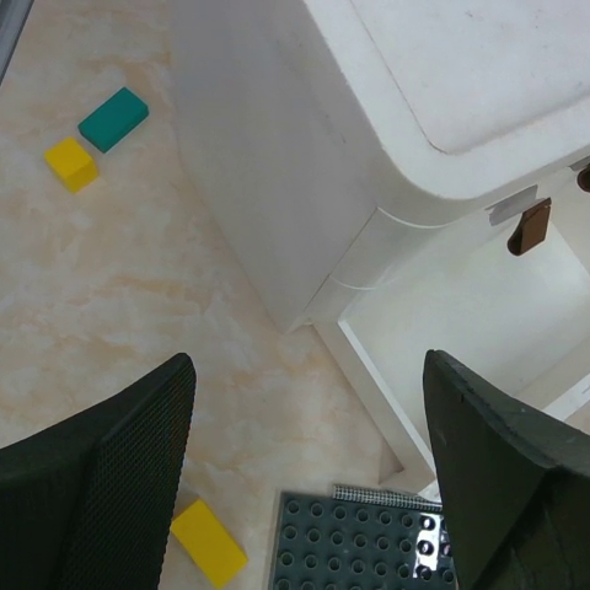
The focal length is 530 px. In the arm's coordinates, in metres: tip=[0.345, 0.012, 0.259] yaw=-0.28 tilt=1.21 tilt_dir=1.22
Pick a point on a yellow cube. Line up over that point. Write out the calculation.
Yellow cube: pixel (70, 160)
Where the gripper would land: (247, 432)
Offset right in the picture: about -0.137 m
Offset up in the picture: about 0.183 m
Picture right, in the arm's axes = (cos(yaw), sin(yaw)) = (cos(-0.28), sin(-0.28)) = (0.961, -0.276)
Picture up, in the arm's axes = (-sin(yaw), cos(yaw)) = (0.276, 0.961)
Move = offset right * picture right + offset up * picture up = -0.137 * (0.961, -0.276) + 0.183 * (0.276, 0.961) = (-0.081, 0.214) m
New position = tip + move = (0.345, 0.012) + (-0.081, 0.214) = (0.264, 0.226) m
Length of the move = sqrt((-0.081)^2 + 0.214^2) = 0.229 m
Lined up to begin with (within 0.02 m)? 0.229 >= 0.02, so no
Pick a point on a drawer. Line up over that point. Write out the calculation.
Drawer: pixel (547, 316)
Where the gripper would land: (247, 432)
Offset right in the picture: about 0.240 m
Offset up in the picture: about 0.095 m
Picture right, in the arm's axes = (cos(yaw), sin(yaw)) = (cos(-0.28), sin(-0.28)) = (0.961, -0.276)
Picture up, in the arm's axes = (-sin(yaw), cos(yaw)) = (0.276, 0.961)
Move = offset right * picture right + offset up * picture up = 0.240 * (0.961, -0.276) + 0.095 * (0.276, 0.961) = (0.257, 0.025) m
New position = tip + move = (0.345, 0.012) + (0.257, 0.025) = (0.602, 0.037) m
Length of the move = sqrt(0.257^2 + 0.025^2) = 0.258 m
Lined up to begin with (within 0.02 m)? 0.258 >= 0.02, so no
